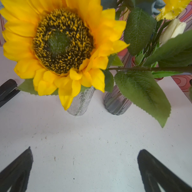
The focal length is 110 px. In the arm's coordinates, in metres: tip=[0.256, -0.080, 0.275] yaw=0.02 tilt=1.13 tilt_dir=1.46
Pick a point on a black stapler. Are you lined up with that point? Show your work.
Black stapler: pixel (1, 94)
Where the gripper would land if it went straight down: (59, 172)
Offset right in the picture ≈ -0.204 m
Offset up in the picture ≈ 0.183 m
Picture right, in the arm's axes = (cos(yaw), sin(yaw)) = (cos(0.02), sin(0.02)) = (1.000, 0.020)
Picture up, in the arm's axes = (-sin(yaw), cos(yaw)) = (-0.020, 1.000)
Move = offset right * picture right + offset up * picture up = -0.204 * (1.000, 0.020) + 0.183 * (-0.020, 1.000) = (-0.208, 0.179) m
Goal = tip + move = (0.256, -0.080) + (-0.208, 0.179) = (0.048, 0.099) m
Distance to move = sqrt((-0.208)^2 + 0.179^2) = 0.274 m
Lined up (within 0.02 m)? 0.274 >= 0.02, so no
